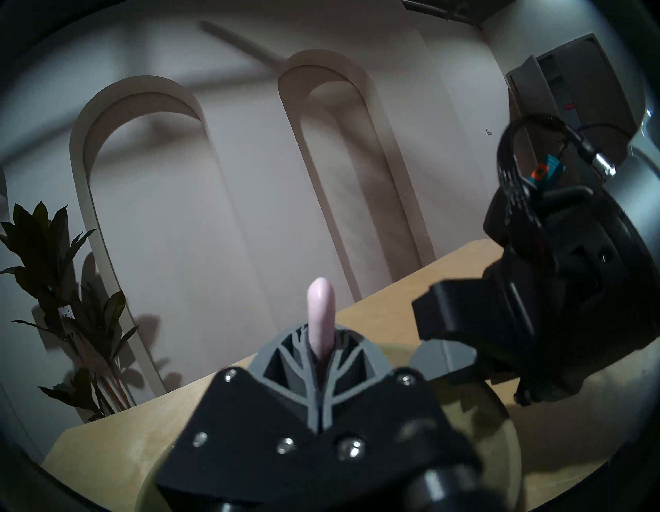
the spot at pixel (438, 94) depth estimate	2281mm
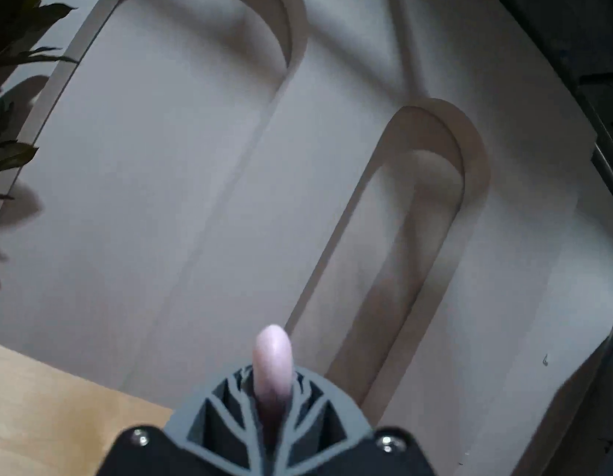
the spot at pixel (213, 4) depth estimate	1636mm
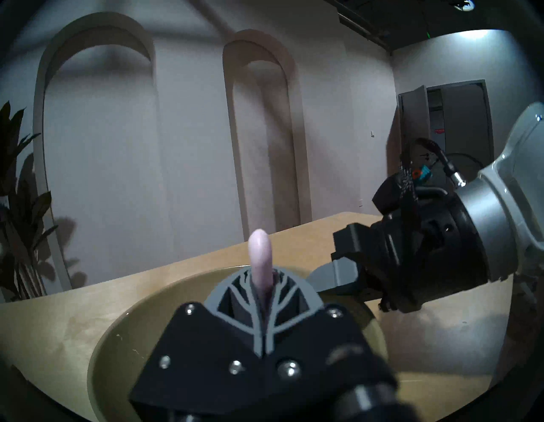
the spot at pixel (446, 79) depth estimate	2821mm
